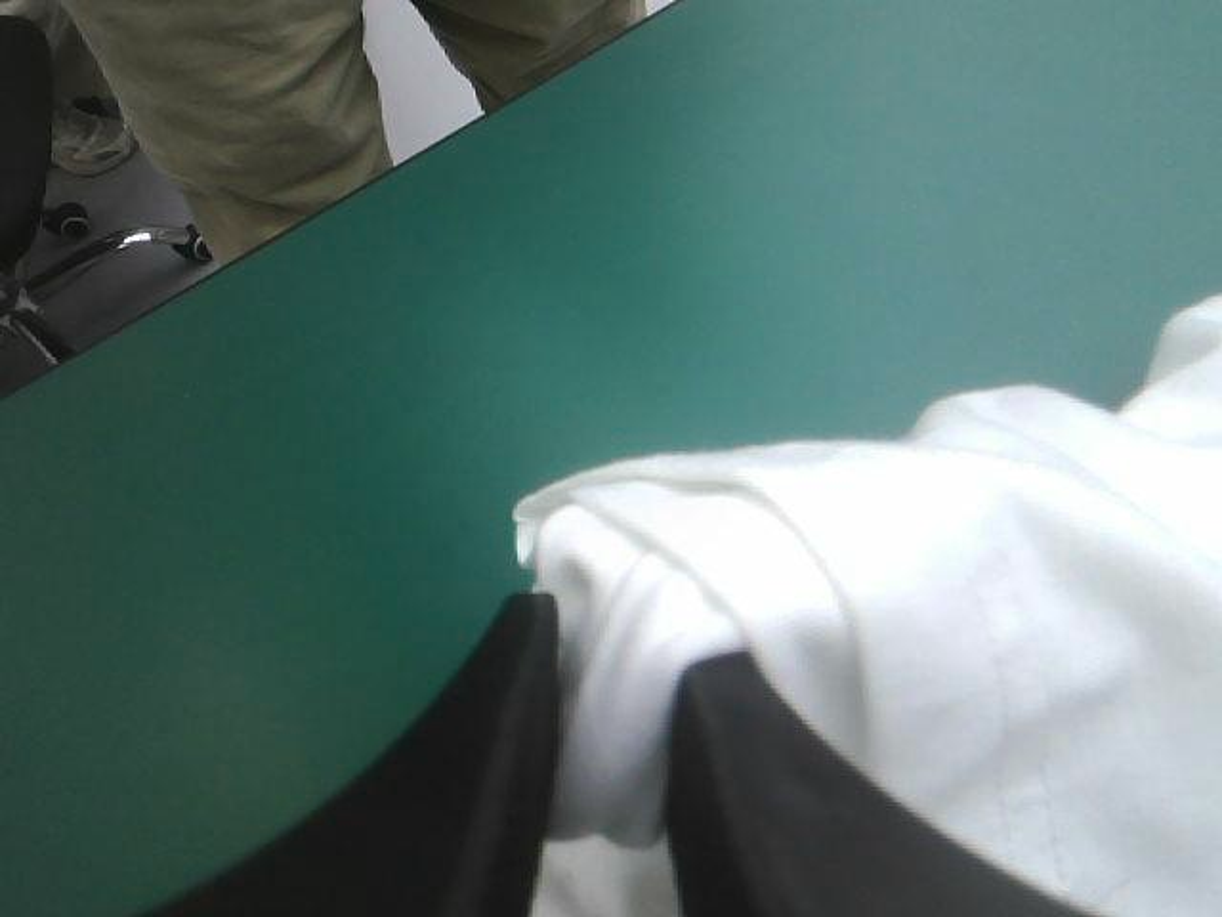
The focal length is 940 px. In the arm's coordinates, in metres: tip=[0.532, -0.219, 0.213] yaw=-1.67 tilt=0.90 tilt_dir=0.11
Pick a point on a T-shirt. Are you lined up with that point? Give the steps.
T-shirt: pixel (802, 572)
Spot straight below the gripper: (615, 659)
Offset right in the picture: about 0.026 m
Offset up in the picture: about 0.005 m
Picture right, in the arm's axes = (cos(yaw), sin(yaw)) = (cos(-1.67), sin(-1.67)) = (-0.099, -0.995)
Picture up, in the arm's axes = (-sin(yaw), cos(yaw)) = (0.995, -0.099)
Move = offset right * picture right + offset up * picture up = 0.026 * (-0.099, -0.995) + 0.005 * (0.995, -0.099) = (0.002, -0.026) m
New position = tip + move = (0.532, -0.219) + (0.002, -0.026) = (0.534, -0.245) m
Length of the move = sqrt(0.002^2 + (-0.026)^2) = 0.026 m
Lined up (within 0.02 m)? 0.026 >= 0.02, so no
